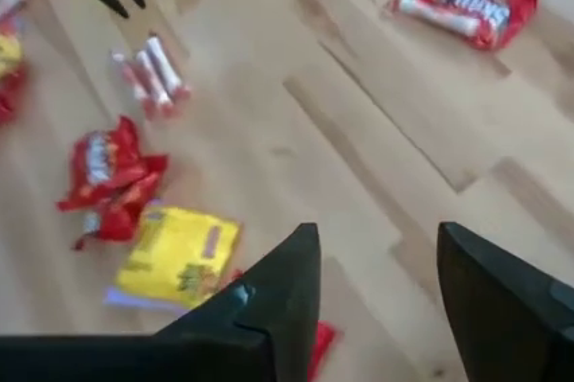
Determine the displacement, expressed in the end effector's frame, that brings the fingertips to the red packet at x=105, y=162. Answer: Left by 194 millimetres, then down by 52 millimetres, then forward by 215 millimetres
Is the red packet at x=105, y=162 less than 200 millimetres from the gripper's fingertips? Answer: No
